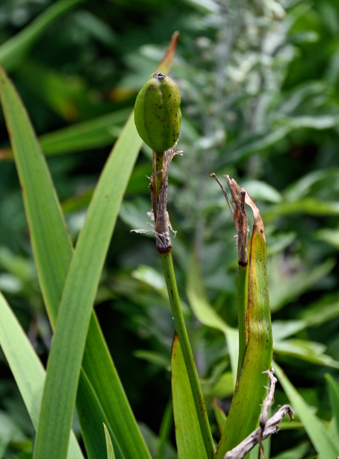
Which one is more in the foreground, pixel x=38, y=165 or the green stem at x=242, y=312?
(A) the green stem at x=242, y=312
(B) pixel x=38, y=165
(A)
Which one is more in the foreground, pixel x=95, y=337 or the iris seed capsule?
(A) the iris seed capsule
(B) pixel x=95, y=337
(A)
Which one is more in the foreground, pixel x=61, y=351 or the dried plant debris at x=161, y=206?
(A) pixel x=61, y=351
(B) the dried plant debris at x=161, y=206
(B)
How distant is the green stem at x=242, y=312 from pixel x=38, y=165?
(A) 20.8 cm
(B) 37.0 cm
(A)
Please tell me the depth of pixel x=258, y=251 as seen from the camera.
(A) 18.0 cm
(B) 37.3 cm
(B)
